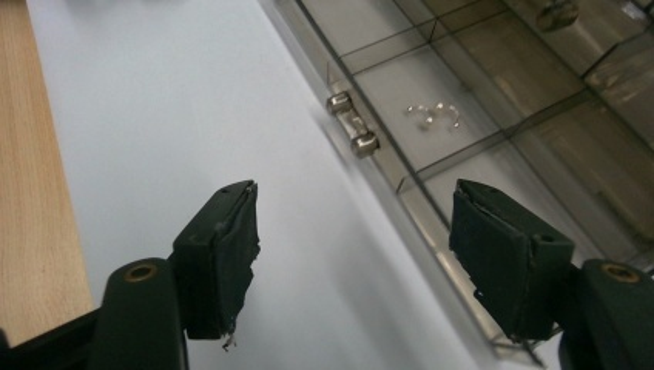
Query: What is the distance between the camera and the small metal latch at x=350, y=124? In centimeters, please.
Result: 16.3 centimeters.
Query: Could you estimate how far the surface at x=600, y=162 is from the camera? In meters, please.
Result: 0.167 meters.
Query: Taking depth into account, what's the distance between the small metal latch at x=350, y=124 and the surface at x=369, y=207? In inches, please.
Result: 1.6 inches.
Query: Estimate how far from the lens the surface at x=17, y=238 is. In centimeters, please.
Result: 17.0 centimeters.
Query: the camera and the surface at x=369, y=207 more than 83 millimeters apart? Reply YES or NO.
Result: YES.
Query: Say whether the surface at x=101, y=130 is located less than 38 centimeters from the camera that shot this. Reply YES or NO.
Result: YES.
